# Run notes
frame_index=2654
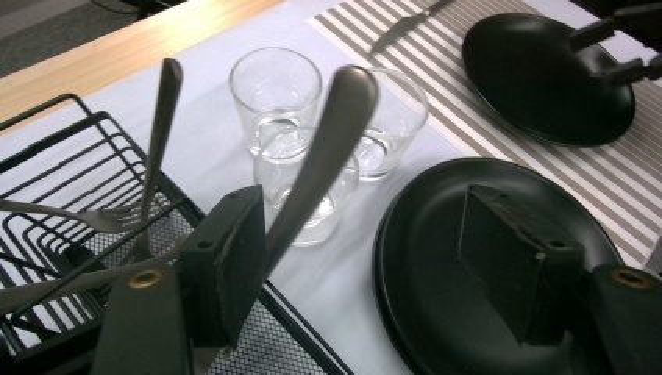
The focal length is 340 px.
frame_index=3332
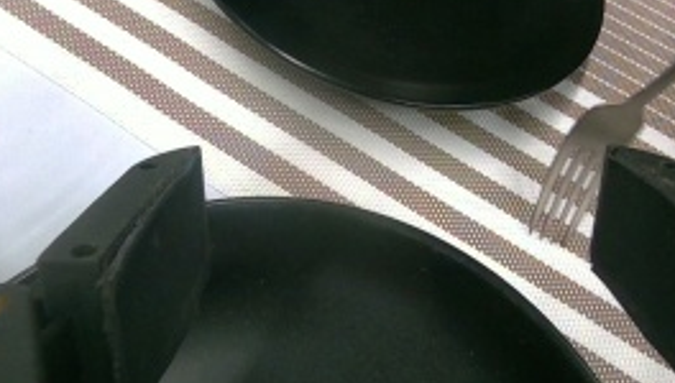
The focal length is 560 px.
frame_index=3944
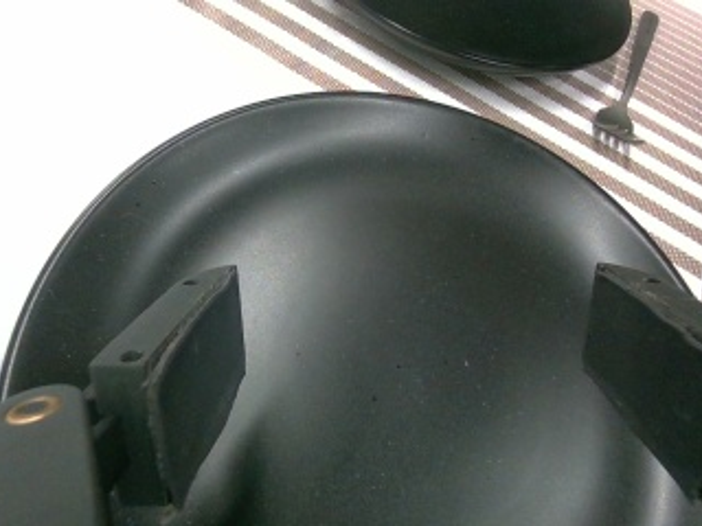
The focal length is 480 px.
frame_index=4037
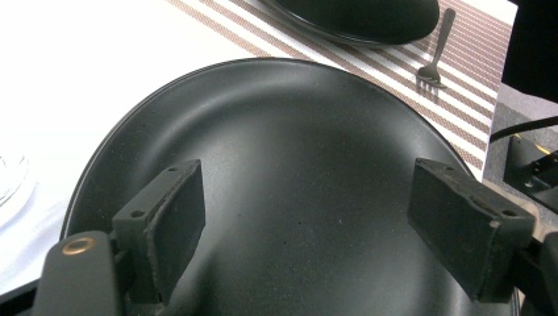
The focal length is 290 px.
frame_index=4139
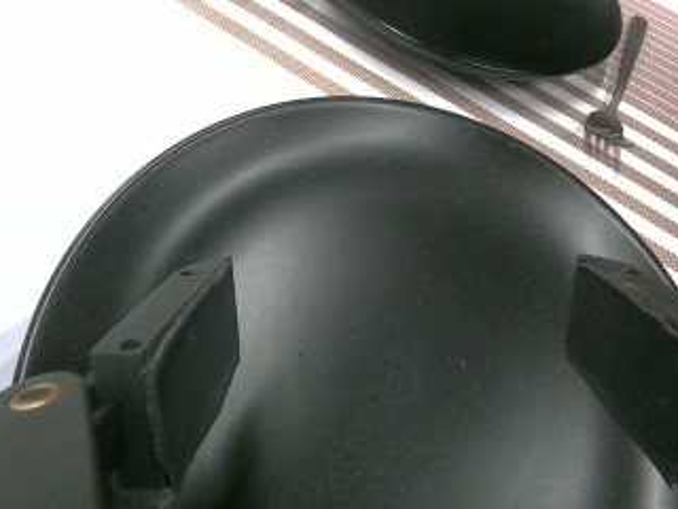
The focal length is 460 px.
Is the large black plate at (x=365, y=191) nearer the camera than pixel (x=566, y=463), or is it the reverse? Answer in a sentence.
Pixel (x=566, y=463) is in front.
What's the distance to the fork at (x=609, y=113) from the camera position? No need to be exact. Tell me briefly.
11 in or so.
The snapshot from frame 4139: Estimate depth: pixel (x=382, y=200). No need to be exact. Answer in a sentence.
It's roughly 7 in from the lens.
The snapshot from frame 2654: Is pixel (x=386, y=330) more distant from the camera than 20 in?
no
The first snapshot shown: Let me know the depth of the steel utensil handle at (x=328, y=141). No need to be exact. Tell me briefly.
Somewhere near 5 in.
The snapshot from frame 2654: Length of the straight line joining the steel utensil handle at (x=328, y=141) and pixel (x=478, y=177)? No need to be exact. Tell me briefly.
About 10 in, straight-line.
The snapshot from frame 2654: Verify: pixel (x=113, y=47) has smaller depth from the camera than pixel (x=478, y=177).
no
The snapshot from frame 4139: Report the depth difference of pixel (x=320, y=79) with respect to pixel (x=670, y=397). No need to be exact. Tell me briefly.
7 in behind.
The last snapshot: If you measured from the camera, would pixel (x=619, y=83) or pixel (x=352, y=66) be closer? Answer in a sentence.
That would be pixel (x=352, y=66).
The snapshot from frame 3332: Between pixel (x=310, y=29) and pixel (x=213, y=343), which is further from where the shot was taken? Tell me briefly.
Pixel (x=310, y=29), I'd say.
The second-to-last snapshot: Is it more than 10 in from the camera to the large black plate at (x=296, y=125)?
no
